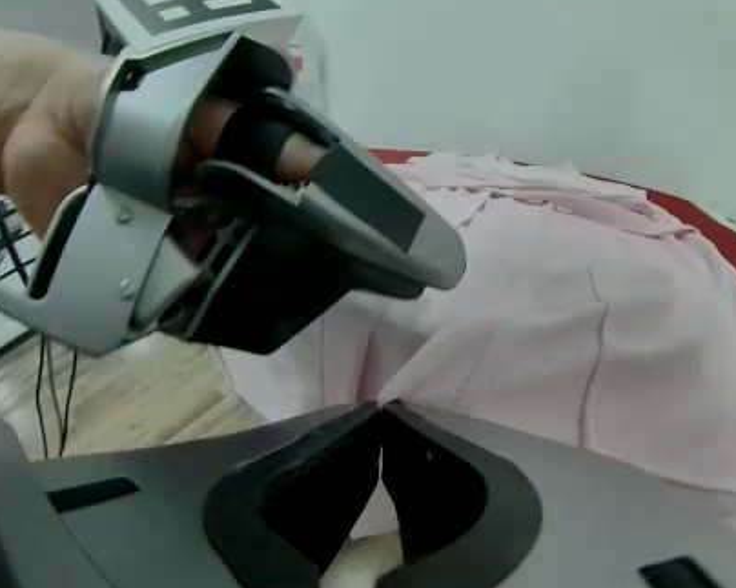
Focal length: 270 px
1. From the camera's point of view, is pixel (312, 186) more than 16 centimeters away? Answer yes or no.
No
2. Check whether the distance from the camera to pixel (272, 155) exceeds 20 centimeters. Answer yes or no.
No
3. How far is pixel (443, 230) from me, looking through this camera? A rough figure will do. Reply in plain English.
The z-distance from the camera to pixel (443, 230) is 12 centimeters.
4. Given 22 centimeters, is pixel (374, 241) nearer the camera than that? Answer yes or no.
Yes
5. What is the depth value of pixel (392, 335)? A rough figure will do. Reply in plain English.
Pixel (392, 335) appears at a camera distance of 17 centimeters.
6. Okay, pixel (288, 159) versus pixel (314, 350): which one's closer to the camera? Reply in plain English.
Looking at pixel (288, 159) and pixel (314, 350), what sits nearer the lens is pixel (288, 159).
